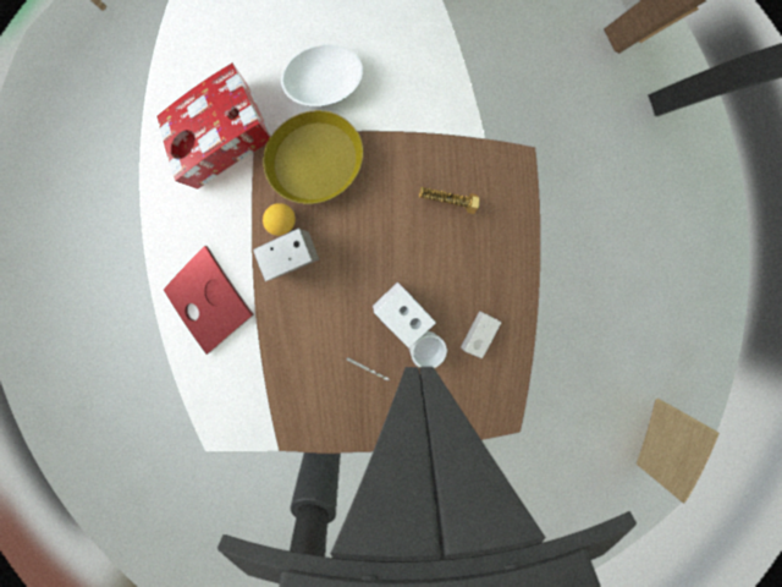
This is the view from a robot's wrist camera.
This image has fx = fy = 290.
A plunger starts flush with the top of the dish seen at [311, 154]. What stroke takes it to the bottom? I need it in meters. About 0.02m.
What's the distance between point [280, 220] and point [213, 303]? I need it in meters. About 0.17m.
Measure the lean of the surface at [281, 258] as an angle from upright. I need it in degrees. About 90 deg.
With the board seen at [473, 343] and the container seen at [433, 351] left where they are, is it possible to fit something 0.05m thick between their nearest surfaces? Nope.
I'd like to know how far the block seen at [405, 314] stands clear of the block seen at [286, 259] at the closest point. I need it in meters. About 0.10m.
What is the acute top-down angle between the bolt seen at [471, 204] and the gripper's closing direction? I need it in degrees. About 10 deg.
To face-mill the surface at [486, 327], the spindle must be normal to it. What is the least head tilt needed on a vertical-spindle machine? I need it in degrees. About 1 deg.
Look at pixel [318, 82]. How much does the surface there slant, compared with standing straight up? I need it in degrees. About 90 deg.
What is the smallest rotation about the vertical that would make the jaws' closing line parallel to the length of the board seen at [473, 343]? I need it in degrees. About 63 deg.
